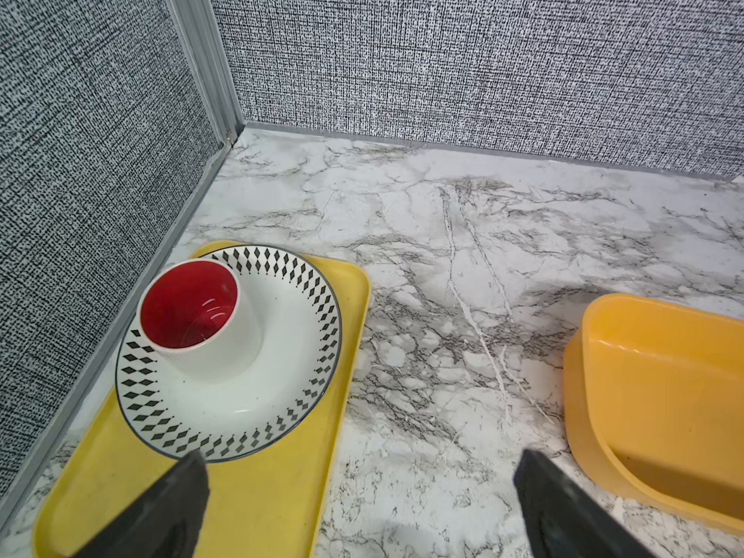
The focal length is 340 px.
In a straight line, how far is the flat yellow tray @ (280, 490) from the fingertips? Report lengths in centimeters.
approximately 22.5 cm

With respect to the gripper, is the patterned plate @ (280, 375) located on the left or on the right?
left

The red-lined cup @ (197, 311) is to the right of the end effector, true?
no

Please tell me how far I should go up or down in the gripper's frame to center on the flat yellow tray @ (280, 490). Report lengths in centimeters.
18.6 cm down

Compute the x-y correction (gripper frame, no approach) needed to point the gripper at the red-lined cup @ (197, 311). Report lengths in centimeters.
14.9 cm left, 8.5 cm down

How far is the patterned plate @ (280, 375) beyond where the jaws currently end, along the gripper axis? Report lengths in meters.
approximately 0.186 m

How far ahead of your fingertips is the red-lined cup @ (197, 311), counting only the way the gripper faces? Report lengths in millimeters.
approximately 207 mm

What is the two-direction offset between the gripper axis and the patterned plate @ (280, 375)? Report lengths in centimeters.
7.2 cm left, 13.9 cm down

